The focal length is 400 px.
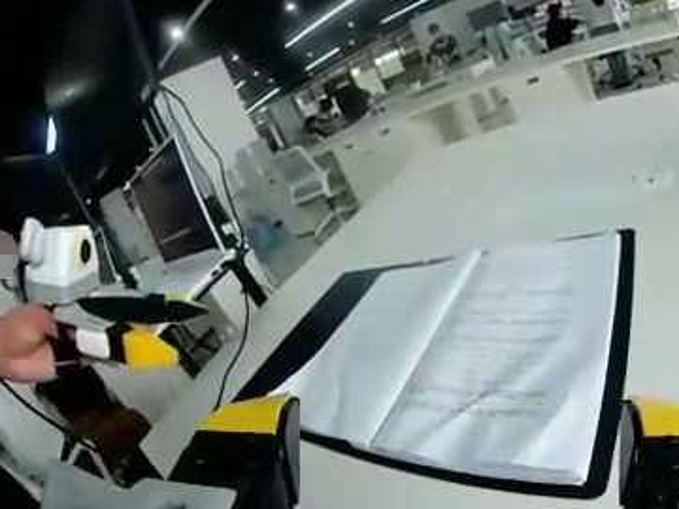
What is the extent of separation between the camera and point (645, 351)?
236mm

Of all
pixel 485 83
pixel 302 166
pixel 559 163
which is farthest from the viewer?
pixel 302 166

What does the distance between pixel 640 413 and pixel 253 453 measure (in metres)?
0.081

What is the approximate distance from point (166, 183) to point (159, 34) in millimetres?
3941

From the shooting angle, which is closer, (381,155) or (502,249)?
(502,249)

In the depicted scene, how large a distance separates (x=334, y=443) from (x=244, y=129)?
4882mm

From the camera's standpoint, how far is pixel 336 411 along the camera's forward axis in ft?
1.288

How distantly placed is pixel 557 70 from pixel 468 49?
3573mm

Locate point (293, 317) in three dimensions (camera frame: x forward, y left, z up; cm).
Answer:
(68.0, 8.2, -10.7)

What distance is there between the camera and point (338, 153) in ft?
10.514

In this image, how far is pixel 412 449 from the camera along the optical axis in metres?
0.292

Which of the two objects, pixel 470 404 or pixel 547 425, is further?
pixel 470 404

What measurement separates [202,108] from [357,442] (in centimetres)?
489.3

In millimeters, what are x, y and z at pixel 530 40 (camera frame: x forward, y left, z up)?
(2829, -1575, 1902)

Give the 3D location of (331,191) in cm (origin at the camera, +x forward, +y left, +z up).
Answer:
(352.1, 8.4, 55.4)

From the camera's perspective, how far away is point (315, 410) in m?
0.417

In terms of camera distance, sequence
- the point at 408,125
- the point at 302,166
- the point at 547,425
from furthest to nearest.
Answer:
the point at 302,166 > the point at 408,125 > the point at 547,425

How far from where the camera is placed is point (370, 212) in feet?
3.238

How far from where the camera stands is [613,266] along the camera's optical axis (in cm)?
33.1

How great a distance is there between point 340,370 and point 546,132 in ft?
2.462

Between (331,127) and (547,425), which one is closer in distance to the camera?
(547,425)

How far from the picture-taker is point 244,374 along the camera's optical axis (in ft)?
1.960

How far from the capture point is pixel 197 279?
2.308 feet
